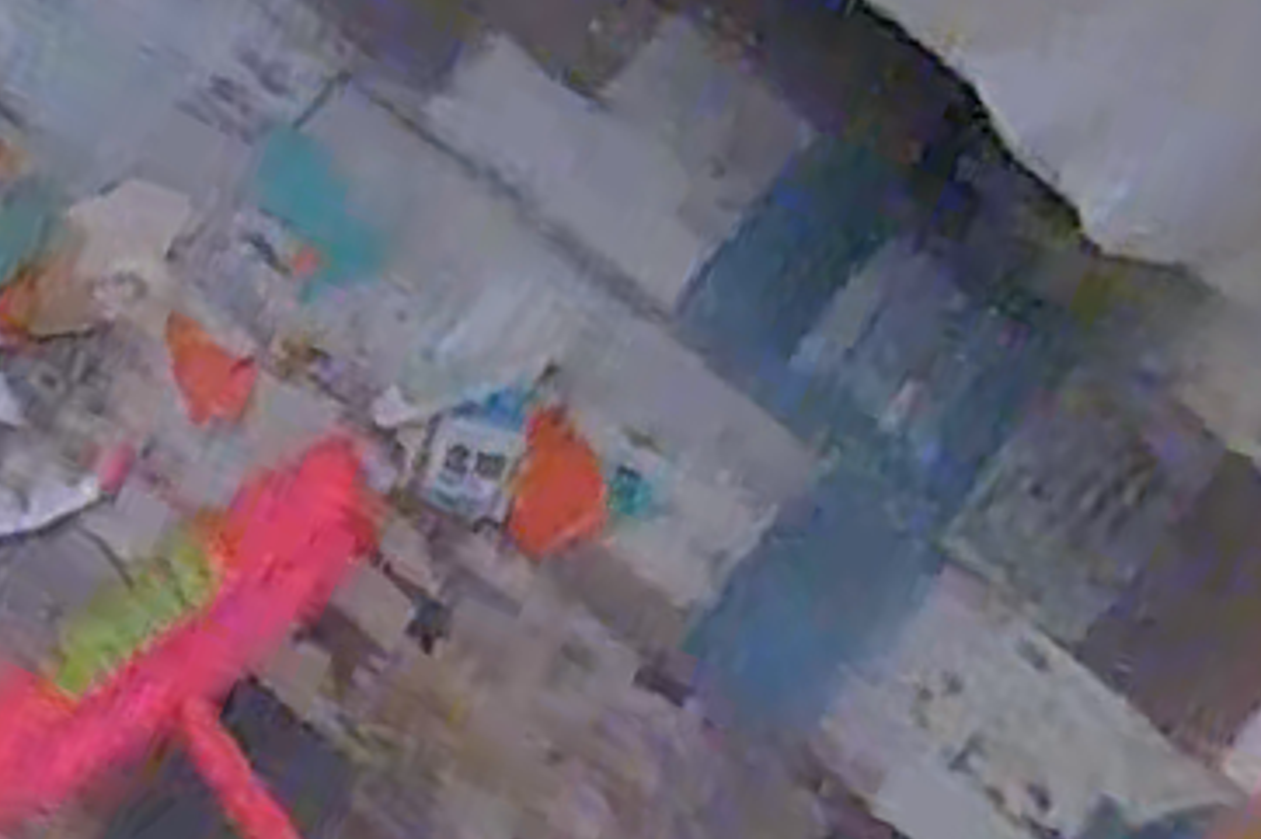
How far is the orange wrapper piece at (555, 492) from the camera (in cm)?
130.5
